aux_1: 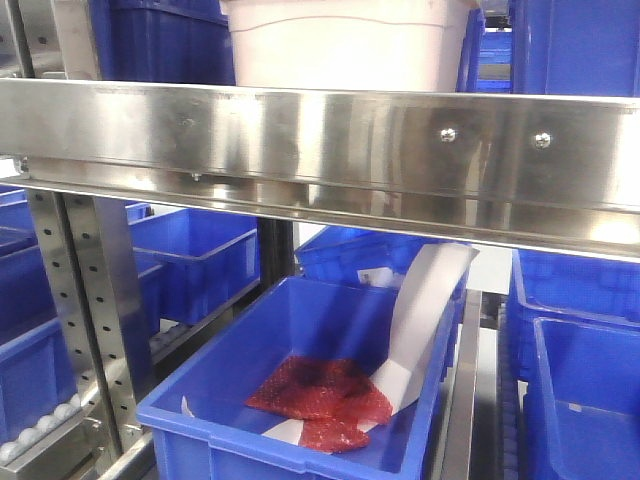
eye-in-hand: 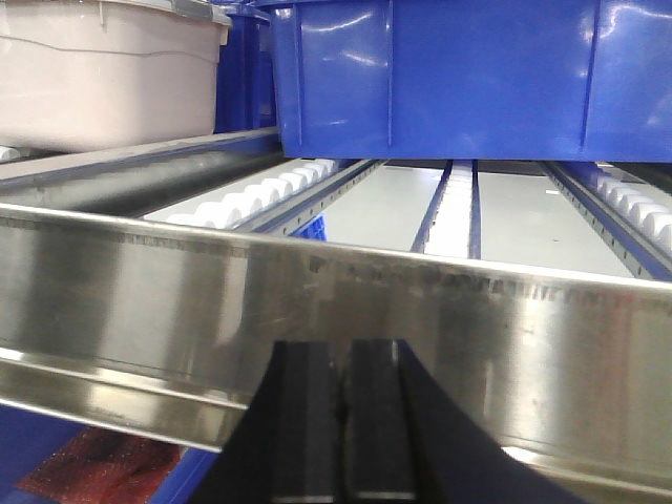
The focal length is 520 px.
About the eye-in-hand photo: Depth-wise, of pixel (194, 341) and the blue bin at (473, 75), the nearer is pixel (194, 341).
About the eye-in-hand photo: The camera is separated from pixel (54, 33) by 46.4 centimeters.
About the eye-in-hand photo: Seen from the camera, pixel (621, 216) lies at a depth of 43.7 centimeters.
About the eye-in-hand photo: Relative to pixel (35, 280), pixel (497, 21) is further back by 27.6 centimeters.
